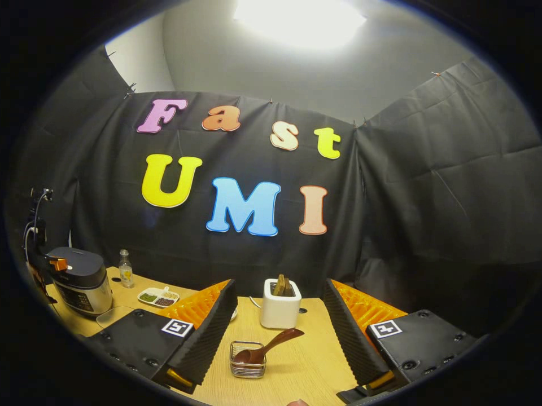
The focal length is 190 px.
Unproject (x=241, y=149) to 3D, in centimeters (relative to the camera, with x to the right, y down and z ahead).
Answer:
(-16.9, -34.3, 96.9)

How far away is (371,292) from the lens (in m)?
0.73

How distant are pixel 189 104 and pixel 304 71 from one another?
69.69 inches

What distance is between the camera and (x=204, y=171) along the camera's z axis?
895 mm

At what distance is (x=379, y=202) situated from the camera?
905 mm

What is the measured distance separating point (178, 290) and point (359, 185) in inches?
48.29

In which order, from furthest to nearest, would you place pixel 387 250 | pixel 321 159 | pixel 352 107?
1. pixel 352 107
2. pixel 321 159
3. pixel 387 250

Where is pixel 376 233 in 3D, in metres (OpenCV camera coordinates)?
(0.596, 0.193, 0.886)

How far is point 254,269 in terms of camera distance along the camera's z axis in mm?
848

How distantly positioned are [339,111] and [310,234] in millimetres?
1714

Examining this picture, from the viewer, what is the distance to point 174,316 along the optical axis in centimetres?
7.6

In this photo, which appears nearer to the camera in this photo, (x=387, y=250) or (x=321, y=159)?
(x=387, y=250)

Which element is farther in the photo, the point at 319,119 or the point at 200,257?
the point at 319,119

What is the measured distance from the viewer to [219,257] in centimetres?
83.3

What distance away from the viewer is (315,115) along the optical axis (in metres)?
1.17

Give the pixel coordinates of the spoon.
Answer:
(265, 349)

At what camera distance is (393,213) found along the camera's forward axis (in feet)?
2.56

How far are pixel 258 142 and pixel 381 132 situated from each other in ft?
2.64
